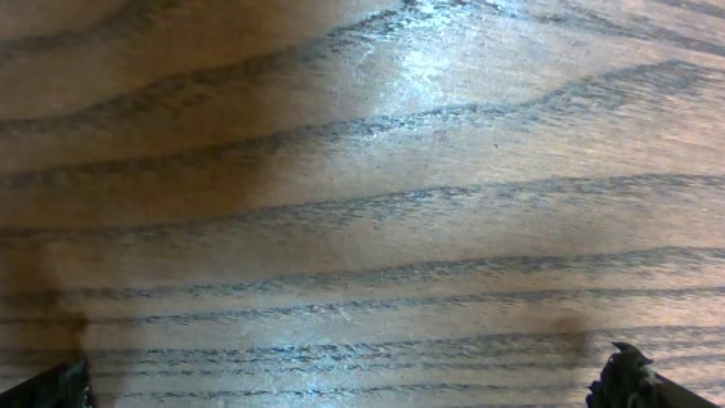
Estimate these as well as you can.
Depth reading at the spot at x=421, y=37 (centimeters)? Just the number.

8.4

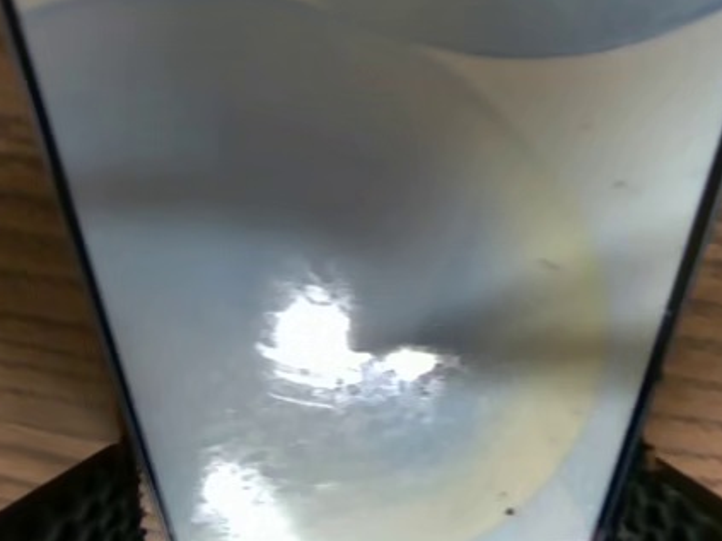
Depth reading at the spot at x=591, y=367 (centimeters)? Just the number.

8.6

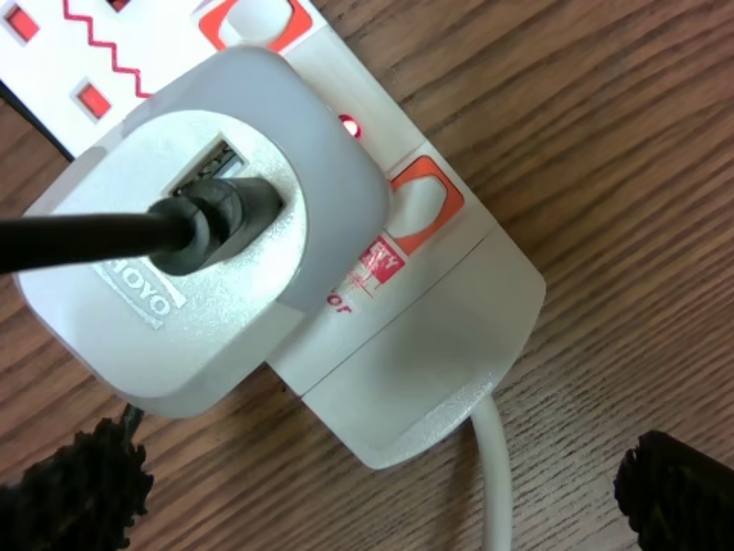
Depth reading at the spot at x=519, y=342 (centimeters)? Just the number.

12.0

